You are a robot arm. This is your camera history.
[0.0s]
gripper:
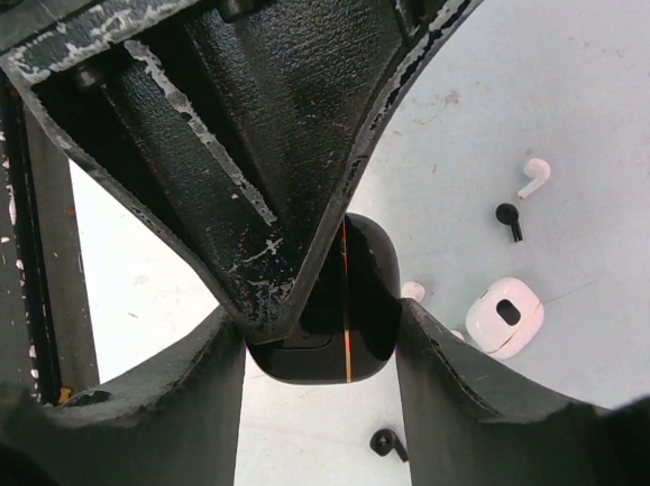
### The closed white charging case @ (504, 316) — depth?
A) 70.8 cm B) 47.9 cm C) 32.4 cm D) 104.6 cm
C) 32.4 cm

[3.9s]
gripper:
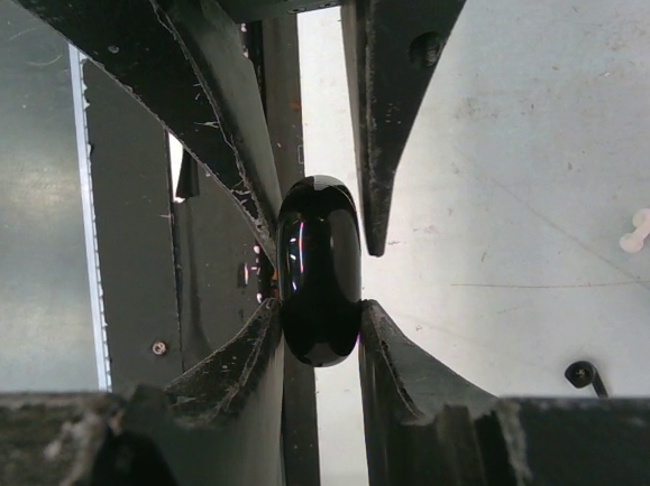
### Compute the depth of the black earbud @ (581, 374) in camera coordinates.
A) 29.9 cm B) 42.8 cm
A) 29.9 cm

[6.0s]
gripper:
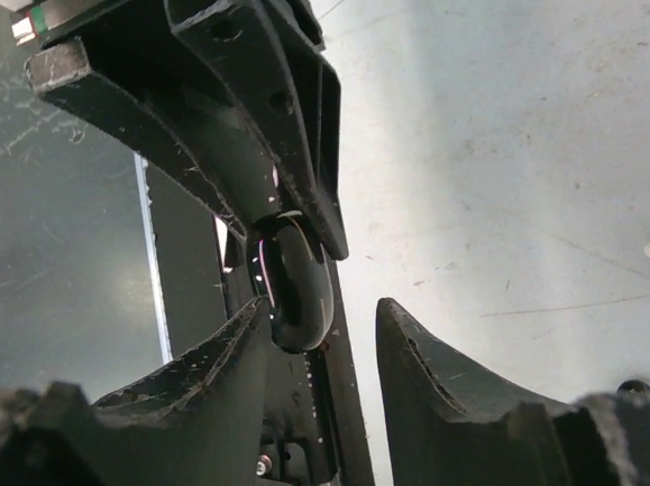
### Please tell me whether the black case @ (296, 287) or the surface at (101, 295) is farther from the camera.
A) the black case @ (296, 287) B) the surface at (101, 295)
B) the surface at (101, 295)

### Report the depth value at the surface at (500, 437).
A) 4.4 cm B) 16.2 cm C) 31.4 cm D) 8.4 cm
A) 4.4 cm

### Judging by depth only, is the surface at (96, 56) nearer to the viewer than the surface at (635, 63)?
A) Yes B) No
A) Yes

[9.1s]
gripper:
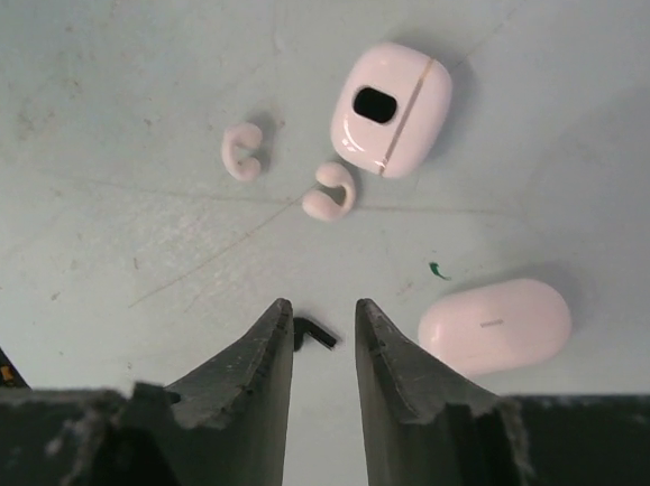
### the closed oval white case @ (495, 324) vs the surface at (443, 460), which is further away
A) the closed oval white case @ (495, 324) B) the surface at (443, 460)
A) the closed oval white case @ (495, 324)

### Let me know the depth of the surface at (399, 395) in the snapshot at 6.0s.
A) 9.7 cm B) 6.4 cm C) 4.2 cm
A) 9.7 cm

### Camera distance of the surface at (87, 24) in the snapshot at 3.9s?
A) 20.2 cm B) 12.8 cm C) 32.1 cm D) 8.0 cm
D) 8.0 cm

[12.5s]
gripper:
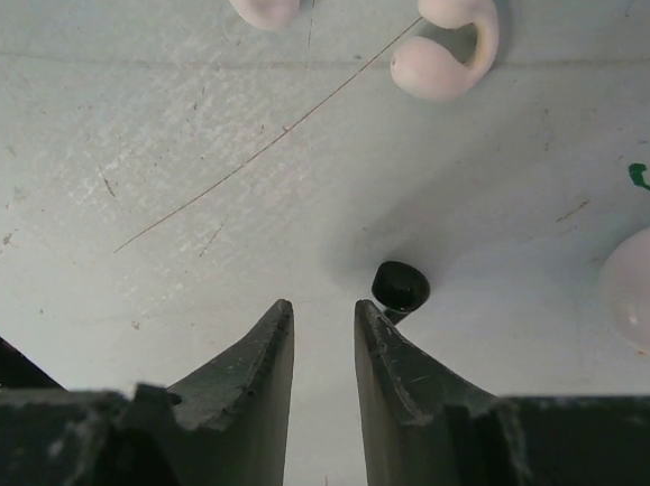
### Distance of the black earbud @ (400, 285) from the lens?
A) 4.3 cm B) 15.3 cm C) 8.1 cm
B) 15.3 cm

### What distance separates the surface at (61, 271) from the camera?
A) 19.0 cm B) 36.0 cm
A) 19.0 cm

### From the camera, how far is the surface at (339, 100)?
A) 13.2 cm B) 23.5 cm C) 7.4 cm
A) 13.2 cm

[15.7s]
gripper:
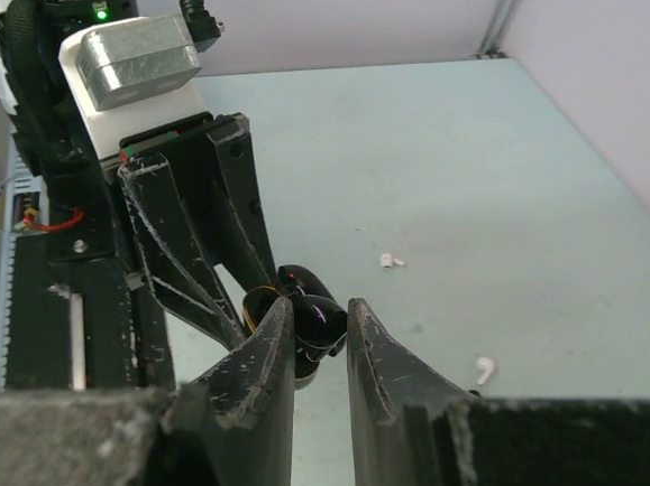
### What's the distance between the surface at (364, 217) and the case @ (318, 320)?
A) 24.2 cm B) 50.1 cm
B) 50.1 cm

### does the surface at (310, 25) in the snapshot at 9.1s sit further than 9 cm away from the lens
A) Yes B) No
A) Yes

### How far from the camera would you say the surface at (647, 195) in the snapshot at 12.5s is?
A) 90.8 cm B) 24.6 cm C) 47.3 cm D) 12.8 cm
D) 12.8 cm

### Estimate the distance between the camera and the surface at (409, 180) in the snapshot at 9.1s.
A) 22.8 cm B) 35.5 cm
A) 22.8 cm

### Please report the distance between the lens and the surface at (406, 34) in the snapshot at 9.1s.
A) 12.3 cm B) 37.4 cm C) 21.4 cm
C) 21.4 cm

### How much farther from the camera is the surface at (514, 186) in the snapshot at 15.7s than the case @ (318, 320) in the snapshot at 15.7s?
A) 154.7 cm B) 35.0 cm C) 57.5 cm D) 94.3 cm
C) 57.5 cm

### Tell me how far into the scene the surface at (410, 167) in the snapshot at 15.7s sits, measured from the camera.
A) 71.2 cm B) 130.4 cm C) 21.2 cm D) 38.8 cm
A) 71.2 cm

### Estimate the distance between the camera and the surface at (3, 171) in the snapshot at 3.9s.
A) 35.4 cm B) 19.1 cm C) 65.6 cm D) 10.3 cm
A) 35.4 cm

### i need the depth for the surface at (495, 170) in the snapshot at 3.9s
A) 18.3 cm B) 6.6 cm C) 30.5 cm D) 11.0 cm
C) 30.5 cm

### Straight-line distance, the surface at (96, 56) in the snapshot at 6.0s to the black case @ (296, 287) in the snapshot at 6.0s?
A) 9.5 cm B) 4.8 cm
A) 9.5 cm

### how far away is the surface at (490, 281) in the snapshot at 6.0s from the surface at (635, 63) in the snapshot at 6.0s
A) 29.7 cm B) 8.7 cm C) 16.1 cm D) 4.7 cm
C) 16.1 cm

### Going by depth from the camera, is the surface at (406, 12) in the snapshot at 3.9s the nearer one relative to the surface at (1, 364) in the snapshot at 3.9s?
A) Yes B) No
A) Yes

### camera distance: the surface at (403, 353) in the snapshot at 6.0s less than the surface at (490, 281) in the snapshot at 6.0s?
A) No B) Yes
B) Yes

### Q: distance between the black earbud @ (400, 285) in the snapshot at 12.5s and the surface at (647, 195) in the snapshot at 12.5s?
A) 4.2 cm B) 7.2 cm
B) 7.2 cm

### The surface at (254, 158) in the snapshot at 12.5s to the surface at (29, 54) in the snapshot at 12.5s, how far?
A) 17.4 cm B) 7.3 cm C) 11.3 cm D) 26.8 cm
B) 7.3 cm

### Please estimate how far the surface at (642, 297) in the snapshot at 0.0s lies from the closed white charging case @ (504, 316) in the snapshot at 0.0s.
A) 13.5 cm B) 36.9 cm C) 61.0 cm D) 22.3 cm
A) 13.5 cm

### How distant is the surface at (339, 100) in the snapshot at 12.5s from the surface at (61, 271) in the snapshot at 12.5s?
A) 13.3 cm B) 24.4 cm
A) 13.3 cm

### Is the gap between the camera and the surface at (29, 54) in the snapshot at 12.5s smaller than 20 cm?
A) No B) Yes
B) Yes

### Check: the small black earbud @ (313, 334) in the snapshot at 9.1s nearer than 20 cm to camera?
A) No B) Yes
A) No

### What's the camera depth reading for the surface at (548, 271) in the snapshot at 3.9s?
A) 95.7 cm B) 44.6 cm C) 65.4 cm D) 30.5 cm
D) 30.5 cm

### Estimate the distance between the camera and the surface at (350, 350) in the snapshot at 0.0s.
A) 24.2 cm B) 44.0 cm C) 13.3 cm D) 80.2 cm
C) 13.3 cm

